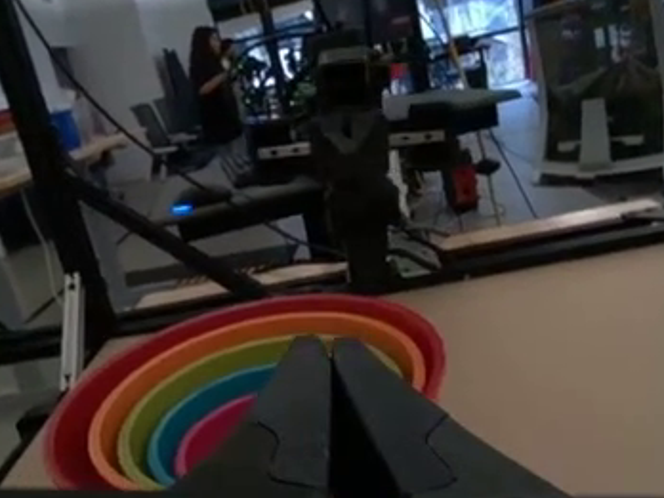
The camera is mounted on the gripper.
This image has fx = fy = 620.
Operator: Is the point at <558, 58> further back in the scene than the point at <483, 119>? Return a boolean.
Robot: True
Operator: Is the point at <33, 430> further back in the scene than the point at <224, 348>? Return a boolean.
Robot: True
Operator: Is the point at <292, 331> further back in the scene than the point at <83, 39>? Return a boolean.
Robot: False
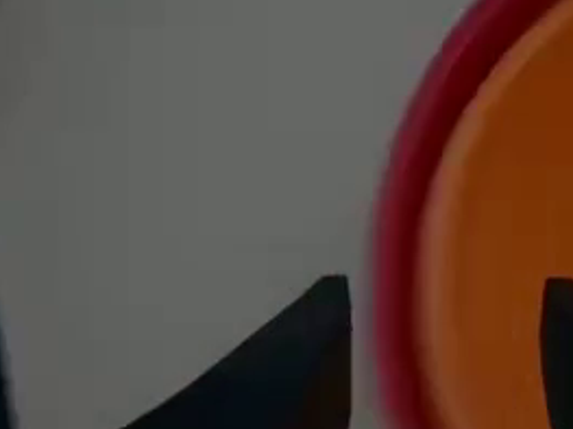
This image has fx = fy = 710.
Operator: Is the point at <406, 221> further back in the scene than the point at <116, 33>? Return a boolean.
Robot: False
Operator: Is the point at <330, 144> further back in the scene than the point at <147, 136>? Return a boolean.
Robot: False
